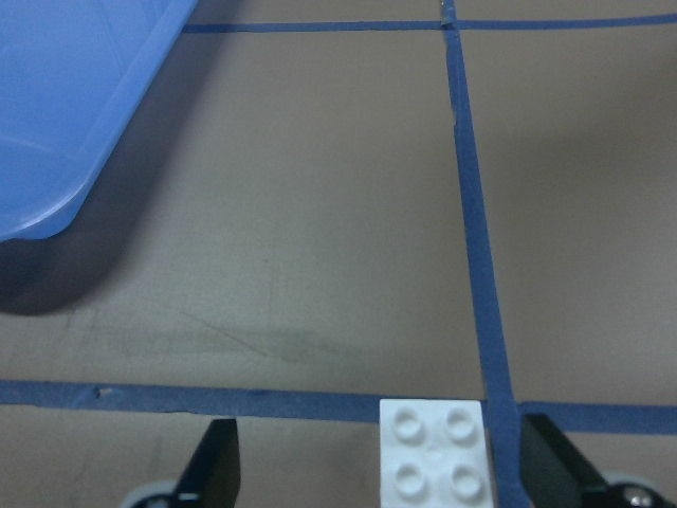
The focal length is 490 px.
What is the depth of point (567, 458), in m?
0.119
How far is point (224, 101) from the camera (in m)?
0.279
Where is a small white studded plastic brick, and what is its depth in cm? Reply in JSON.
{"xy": [434, 449], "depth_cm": 14.7}
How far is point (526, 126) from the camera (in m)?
0.256
